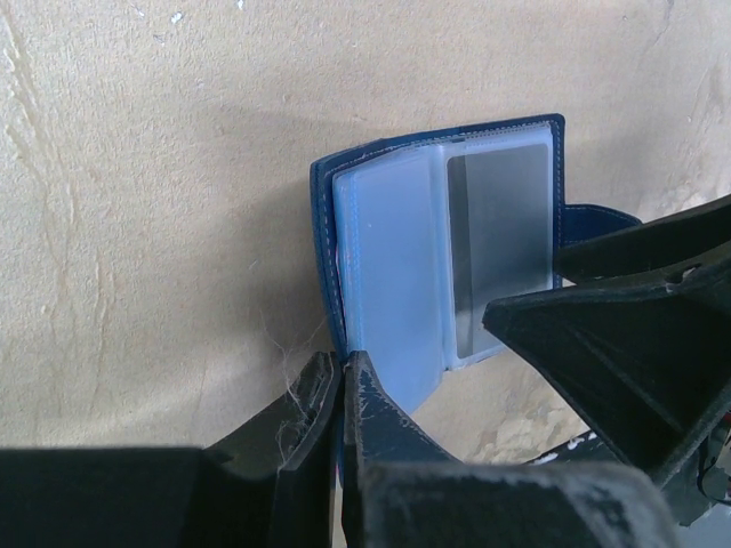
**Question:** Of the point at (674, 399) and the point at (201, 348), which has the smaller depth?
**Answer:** point at (674, 399)

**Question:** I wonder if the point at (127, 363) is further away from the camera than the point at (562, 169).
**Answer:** no

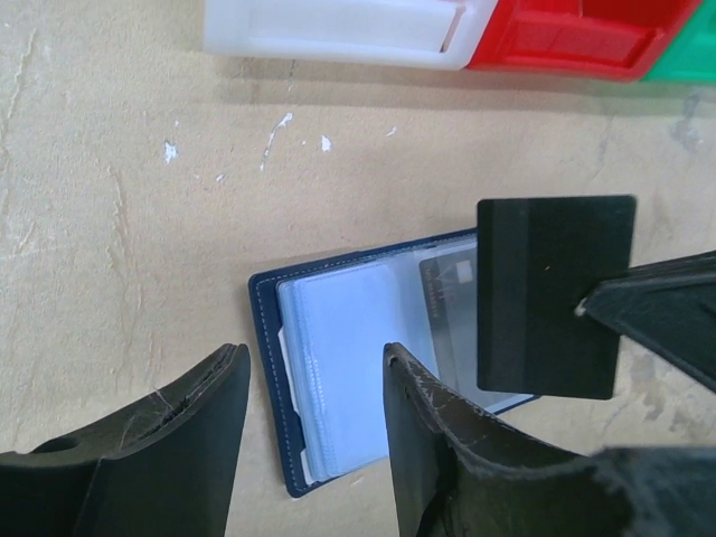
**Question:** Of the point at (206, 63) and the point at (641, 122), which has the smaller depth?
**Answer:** point at (206, 63)

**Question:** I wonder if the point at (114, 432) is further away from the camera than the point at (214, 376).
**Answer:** no

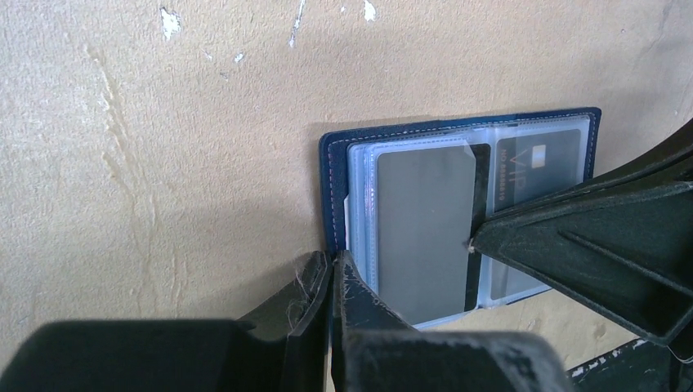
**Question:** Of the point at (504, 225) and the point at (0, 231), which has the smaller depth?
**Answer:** point at (0, 231)

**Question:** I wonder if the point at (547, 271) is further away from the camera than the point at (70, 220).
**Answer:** yes

